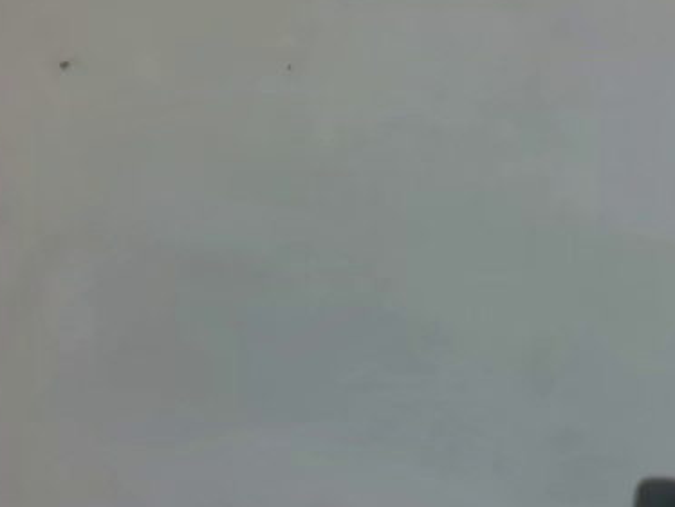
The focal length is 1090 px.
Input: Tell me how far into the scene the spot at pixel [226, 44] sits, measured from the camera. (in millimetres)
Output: Somewhere near 571 mm.
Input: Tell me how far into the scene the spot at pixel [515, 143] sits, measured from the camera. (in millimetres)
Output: Somewhere near 532 mm.
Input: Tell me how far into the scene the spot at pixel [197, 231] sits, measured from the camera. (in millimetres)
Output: Somewhere near 511 mm.
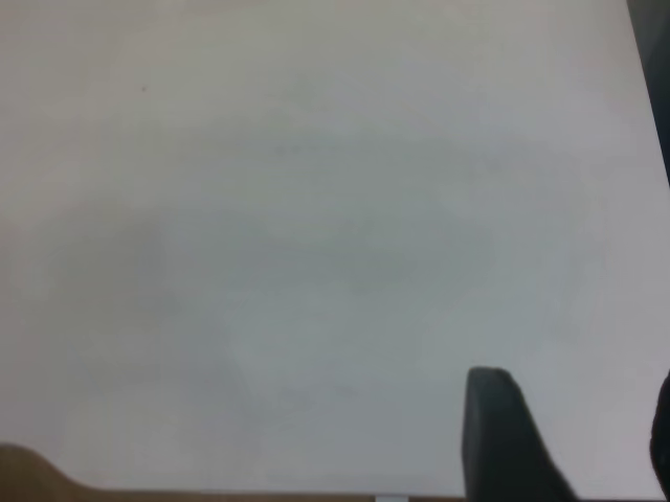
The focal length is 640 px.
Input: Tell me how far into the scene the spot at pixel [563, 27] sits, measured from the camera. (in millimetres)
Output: Somewhere near 544 mm.
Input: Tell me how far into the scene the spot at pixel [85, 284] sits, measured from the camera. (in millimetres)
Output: Somewhere near 441 mm.
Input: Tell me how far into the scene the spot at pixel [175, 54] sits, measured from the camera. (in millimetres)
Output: Somewhere near 520 mm.
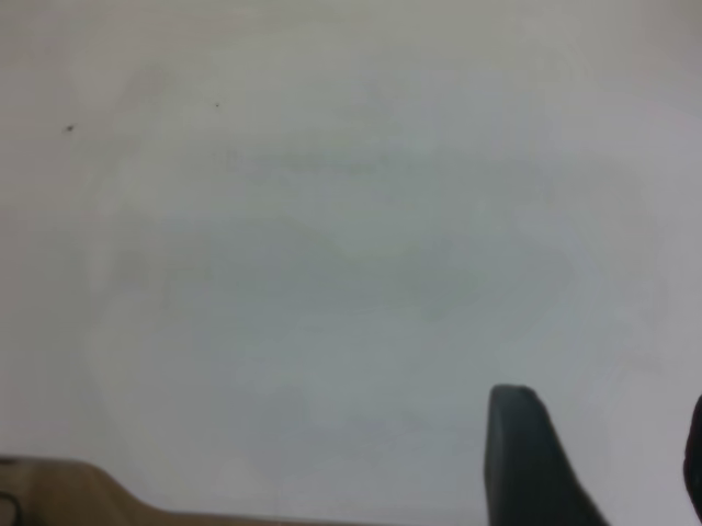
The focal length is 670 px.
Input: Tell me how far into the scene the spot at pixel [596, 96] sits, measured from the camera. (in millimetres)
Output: Somewhere near 516 mm.
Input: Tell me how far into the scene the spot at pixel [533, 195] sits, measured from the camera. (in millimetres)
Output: Somewhere near 482 mm.
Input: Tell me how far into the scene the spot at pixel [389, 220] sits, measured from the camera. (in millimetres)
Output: Somewhere near 477 mm.
